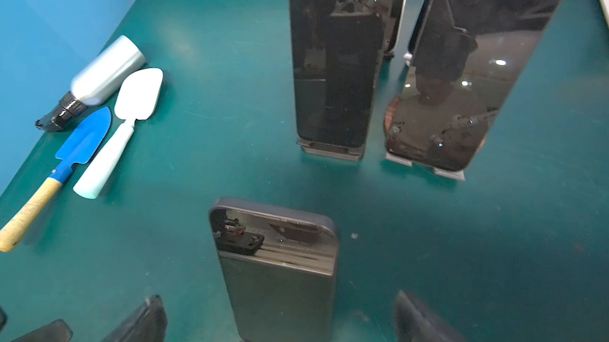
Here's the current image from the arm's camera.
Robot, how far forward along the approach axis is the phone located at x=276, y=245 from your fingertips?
Approx. 4.6 cm.

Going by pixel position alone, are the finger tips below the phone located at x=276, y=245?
Yes.

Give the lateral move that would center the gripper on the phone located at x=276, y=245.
Right by 0.3 cm.

